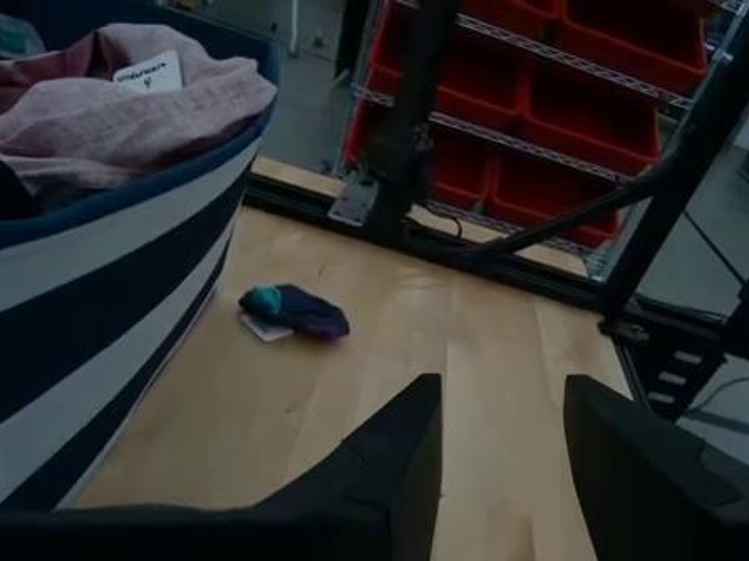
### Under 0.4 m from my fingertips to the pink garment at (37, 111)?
yes

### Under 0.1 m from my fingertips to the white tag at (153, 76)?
no

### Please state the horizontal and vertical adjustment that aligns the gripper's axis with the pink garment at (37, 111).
left 0.233 m, up 0.056 m

